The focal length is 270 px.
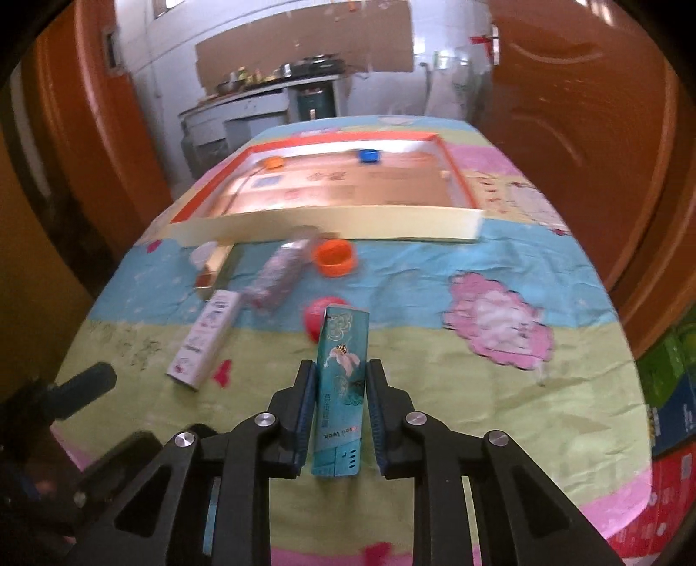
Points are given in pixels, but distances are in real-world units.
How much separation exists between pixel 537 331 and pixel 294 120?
187.4 centimetres

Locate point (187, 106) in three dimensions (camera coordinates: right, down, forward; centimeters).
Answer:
(-146.4, -180.0, 171.3)

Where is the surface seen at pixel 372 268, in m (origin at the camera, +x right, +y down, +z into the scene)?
(0.021, -0.021, 0.196)

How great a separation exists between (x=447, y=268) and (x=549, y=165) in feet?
2.160

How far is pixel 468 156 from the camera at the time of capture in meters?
0.344

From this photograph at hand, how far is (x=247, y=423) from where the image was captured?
0.248 ft

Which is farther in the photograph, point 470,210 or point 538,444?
point 470,210

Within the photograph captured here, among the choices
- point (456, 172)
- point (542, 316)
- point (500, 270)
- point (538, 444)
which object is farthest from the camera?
point (456, 172)

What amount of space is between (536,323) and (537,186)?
2.299 feet

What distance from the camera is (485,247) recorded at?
7.83 inches

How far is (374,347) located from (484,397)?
71 millimetres

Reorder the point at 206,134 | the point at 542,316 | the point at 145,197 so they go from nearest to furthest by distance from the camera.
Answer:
the point at 542,316 < the point at 145,197 < the point at 206,134

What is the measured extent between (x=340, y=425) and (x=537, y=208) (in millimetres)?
308

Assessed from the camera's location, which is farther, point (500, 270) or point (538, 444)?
point (500, 270)

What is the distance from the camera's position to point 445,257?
194mm

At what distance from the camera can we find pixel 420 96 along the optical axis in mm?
1534

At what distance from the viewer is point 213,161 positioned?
1.790 metres

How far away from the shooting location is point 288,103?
1.363 metres

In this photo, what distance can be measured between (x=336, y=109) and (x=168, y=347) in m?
1.786

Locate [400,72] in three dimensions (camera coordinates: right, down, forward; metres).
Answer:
(0.426, -1.672, 1.430)

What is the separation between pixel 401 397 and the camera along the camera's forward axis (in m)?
0.093

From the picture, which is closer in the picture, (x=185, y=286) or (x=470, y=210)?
(x=470, y=210)

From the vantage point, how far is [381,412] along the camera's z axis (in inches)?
3.32
